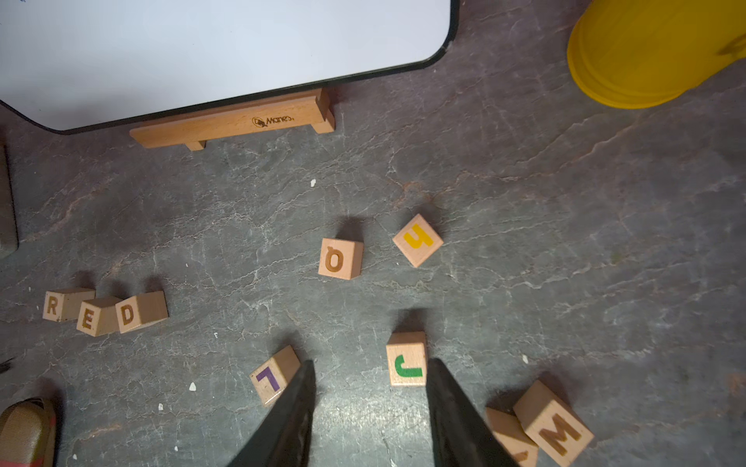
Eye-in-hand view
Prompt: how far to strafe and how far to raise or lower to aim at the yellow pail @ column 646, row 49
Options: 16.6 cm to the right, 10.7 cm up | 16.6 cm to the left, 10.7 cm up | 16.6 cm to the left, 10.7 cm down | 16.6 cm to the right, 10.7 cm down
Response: 16.6 cm to the right, 10.7 cm up

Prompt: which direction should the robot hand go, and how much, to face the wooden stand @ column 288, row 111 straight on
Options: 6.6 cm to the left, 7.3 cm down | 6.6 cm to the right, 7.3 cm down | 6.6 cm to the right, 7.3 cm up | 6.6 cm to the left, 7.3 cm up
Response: 6.6 cm to the left, 7.3 cm up

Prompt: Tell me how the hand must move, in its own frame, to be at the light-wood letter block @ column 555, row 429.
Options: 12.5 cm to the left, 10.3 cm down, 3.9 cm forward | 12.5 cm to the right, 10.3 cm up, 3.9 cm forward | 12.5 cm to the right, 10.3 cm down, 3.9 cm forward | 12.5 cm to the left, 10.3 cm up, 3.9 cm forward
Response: 12.5 cm to the right, 10.3 cm down, 3.9 cm forward

